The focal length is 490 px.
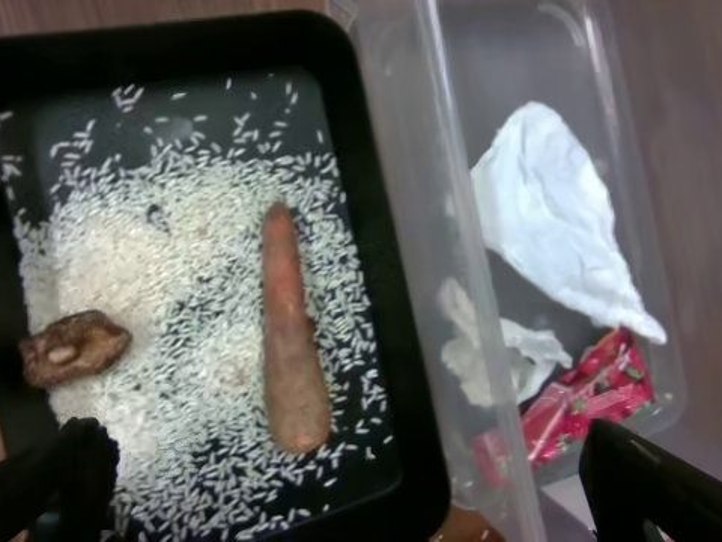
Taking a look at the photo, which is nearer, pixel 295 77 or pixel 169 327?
pixel 169 327

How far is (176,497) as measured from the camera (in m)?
0.247

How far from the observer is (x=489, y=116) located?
0.308m

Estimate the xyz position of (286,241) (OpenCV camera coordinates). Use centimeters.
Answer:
(-3.8, -1.5, 25.1)

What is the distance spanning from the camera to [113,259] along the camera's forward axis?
241 millimetres

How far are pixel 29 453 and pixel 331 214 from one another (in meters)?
0.214

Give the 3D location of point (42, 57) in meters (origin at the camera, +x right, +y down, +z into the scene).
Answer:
(-0.142, -0.095, 0.213)

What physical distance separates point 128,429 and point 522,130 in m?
0.278

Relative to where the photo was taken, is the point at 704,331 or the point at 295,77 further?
the point at 704,331

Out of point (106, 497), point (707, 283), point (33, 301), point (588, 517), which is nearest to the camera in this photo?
point (106, 497)

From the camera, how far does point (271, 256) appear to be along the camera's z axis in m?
0.248

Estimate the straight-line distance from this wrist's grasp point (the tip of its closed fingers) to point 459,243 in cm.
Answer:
11.4

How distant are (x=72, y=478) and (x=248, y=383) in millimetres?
180

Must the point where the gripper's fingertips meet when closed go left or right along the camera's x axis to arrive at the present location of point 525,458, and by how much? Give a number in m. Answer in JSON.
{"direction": "right", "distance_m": 0.067}

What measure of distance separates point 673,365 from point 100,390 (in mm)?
349

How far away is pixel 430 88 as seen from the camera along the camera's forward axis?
19.1 cm

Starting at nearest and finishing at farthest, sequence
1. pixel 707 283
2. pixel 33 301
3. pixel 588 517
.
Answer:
pixel 33 301 < pixel 588 517 < pixel 707 283

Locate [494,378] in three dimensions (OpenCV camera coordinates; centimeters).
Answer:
(5.1, 4.1, 18.7)

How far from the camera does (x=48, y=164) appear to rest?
0.234m

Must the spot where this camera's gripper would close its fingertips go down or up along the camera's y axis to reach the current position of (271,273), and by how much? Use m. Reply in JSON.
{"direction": "up", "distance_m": 0.033}

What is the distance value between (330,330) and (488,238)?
107 mm

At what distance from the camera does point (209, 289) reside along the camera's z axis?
255mm

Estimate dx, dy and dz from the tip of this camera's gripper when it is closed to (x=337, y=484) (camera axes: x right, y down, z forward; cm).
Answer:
(-1.0, 8.5, 17.8)

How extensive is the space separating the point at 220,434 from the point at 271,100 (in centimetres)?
18.2

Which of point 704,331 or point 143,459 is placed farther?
point 704,331

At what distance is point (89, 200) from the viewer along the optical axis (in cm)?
23.8

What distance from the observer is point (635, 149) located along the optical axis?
12.64 inches
